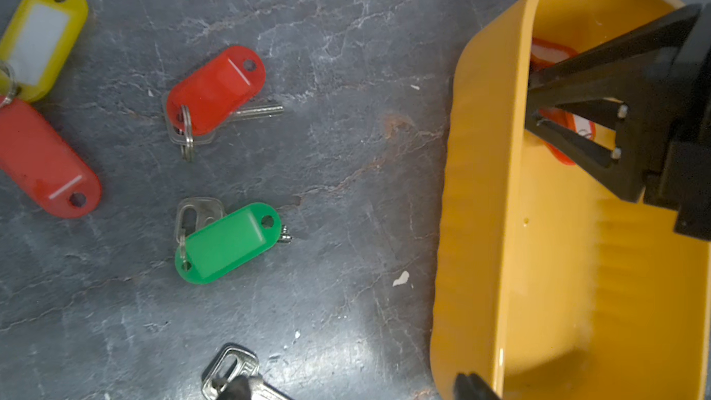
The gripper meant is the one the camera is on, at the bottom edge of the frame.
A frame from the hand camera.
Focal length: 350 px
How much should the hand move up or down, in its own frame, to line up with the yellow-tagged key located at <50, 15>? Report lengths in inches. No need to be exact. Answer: The gripper's vertical error to the yellow-tagged key located at <50, 15>, expressed in its own frame, is 3 inches up.
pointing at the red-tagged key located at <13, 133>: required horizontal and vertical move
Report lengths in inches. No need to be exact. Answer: Move 5 inches left and 2 inches up to align with the red-tagged key located at <13, 133>.
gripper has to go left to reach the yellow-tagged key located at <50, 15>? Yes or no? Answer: Yes
